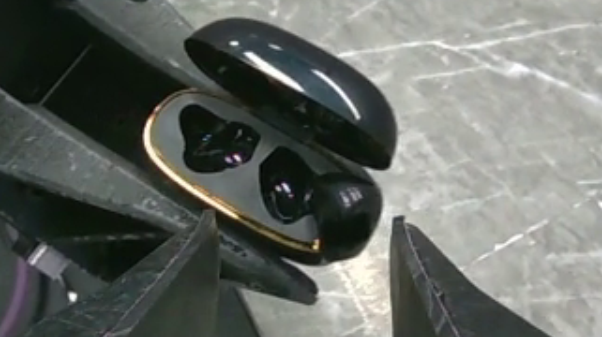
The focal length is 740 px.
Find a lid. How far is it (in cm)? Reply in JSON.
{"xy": [289, 81], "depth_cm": 15.5}
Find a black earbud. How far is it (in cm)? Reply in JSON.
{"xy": [220, 143], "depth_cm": 17.1}
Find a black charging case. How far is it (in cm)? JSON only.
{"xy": [278, 152], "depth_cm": 16.9}
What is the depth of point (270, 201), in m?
0.166
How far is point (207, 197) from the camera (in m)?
0.166
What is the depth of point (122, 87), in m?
0.216
